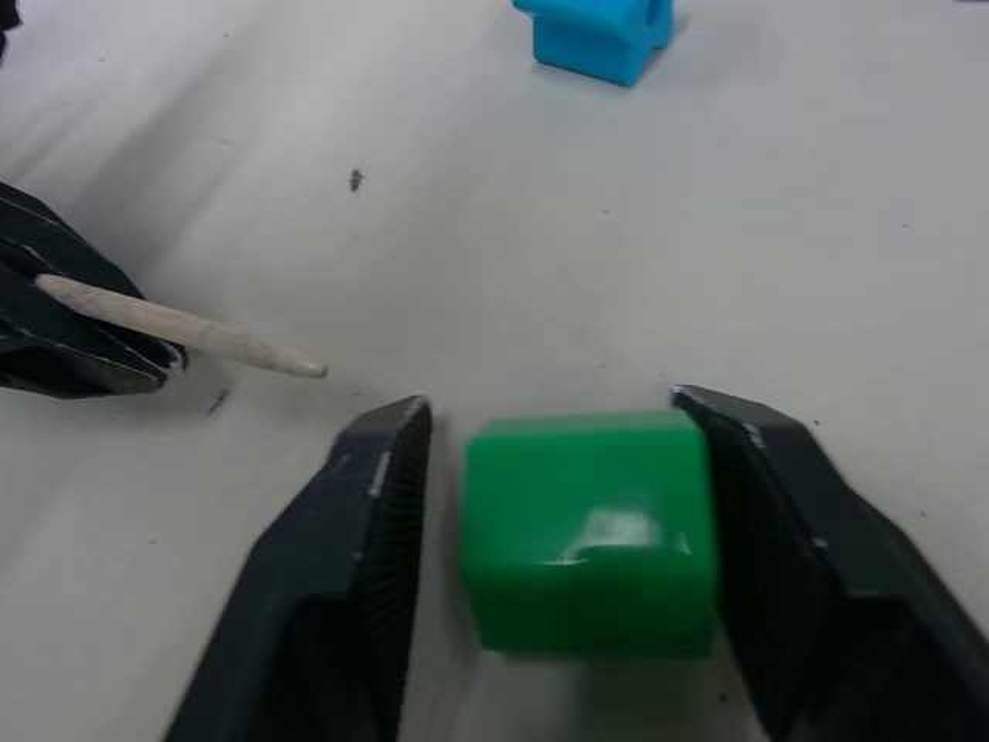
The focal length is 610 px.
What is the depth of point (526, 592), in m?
0.075
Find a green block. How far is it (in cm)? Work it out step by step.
Location: (589, 552)
Opposite edges: (461, 533), (714, 533)
Size in the image = 714 - 461 = 253 px
Actual size: about 3.1 cm
Distance = focal length * actual size / size in the image = 610 * 3.1 / 253 = 7.5 cm
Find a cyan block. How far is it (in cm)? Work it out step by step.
Location: (606, 39)
Opposite edges: (533, 43), (666, 43)
Size in the image = 666 - 533 = 133 px
Actual size: about 3.4 cm
Distance = focal length * actual size / size in the image = 610 * 3.4 / 133 = 15.6 cm
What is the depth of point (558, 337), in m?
0.116
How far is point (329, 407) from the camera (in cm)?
11.6
